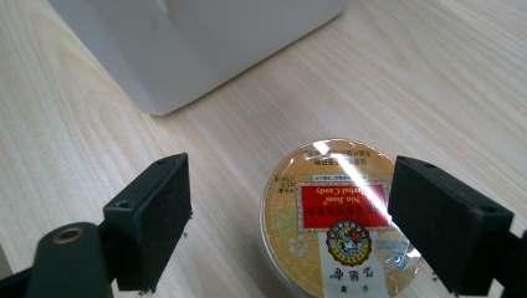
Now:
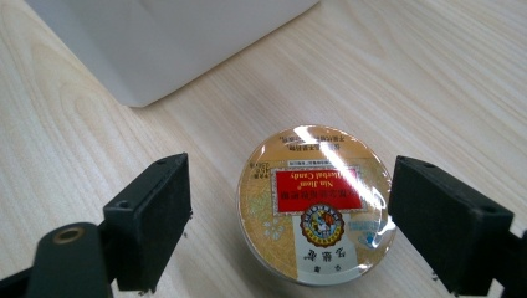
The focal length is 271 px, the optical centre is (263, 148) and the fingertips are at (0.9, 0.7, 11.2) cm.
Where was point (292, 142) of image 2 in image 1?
[318, 155]
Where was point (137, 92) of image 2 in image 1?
[158, 100]
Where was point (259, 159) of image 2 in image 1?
[283, 173]
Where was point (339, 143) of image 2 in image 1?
[366, 158]
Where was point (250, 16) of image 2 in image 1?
[274, 27]
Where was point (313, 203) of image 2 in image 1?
[339, 220]
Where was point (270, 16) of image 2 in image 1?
[293, 26]
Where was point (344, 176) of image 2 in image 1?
[371, 193]
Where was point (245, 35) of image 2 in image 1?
[268, 45]
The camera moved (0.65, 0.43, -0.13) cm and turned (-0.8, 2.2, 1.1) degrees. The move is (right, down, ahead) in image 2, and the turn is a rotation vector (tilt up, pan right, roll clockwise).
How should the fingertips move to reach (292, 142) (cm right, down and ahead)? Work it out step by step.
Same point in image 1: (318, 155)
Lens distortion: small
Corrected for the turn = (318, 155) rotated by (0.8, -2.2, -1.1) degrees = (307, 150)
Disparity in x = 307 - 292 = 15 px
Pixels from centre = 307 - 263 = 44 px
Depth = (focal length * move right - pixels from centre * move ahead) / disparity = (271 * 0.65 - 44 * (-0.13)) / 15 = (176.15 - (-5.72)) / 15 = 181.87 / 15 = 12.1 cm
Right of the camera = (x - centre x) * depth / focal length = (292 - 263) * 12.1 / 271 = 1.3 cm
Down from the camera = (y - centre y) * depth / focal length = (142 - 148) * 12.1 / 271 = -0.3 cm
Offset = (right, down, depth) - fingertips = (1.3, -0.3, 12.1) - (0.9, 0.7, 11.2) = (0.4, -1.0, 0.9) cm
Between the fingers? maybe
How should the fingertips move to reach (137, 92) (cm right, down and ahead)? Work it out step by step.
Same point in image 1: (158, 100)
Lens distortion: small
Corrected for the turn = (158, 100) rotated by (0.8, -2.2, -1.1) degrees = (145, 97)
Disparity in x = 145 - 137 = 8 px, too small to triangulate
Depth ~ 13.9 cm
Right of the camera = (x - centre x) * depth / focal length = (137 - 263) * 13.9 / 271 = -6.5 cm
Down from the camera = (y - centre y) * depth / focal length = (92 - 148) * 13.9 / 271 = -2.9 cm
Offset = (right, down, depth) - fingertips = (-6.5, -2.9, 13.9) - (0.9, 0.7, 11.2) = (-7.4, -3.6, 2.7) cm
Between the fingers? no
